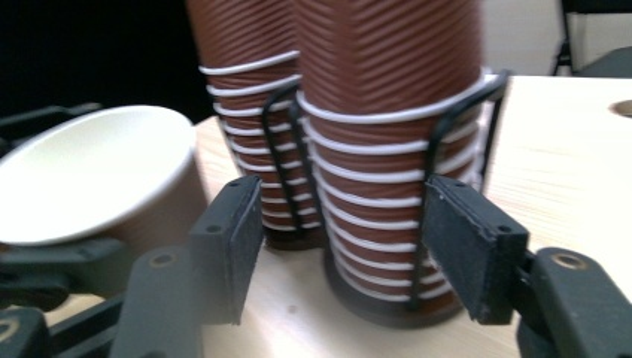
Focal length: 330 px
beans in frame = false
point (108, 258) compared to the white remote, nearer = white remote not visible
held cup position in the image = (91, 170)
